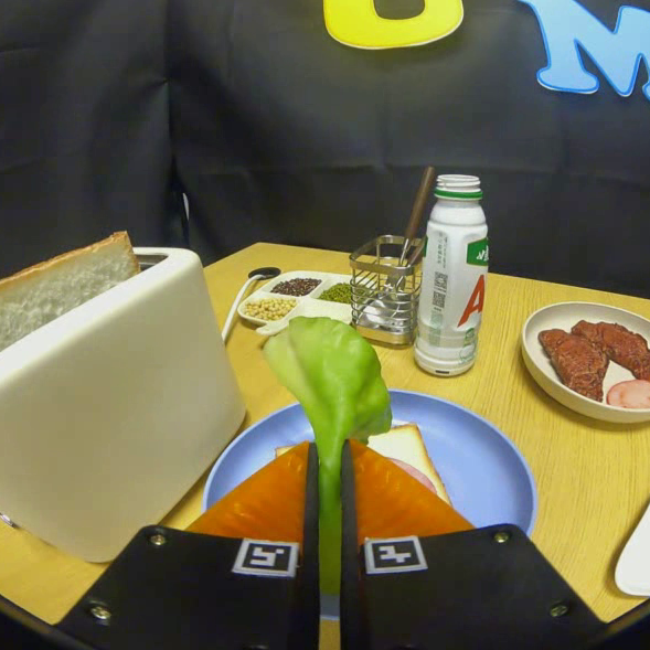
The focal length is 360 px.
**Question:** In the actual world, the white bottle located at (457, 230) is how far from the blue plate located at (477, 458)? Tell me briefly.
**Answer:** Close to 19.4 cm.

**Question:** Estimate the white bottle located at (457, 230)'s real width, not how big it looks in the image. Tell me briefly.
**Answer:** I'd estimate 5.3 cm.

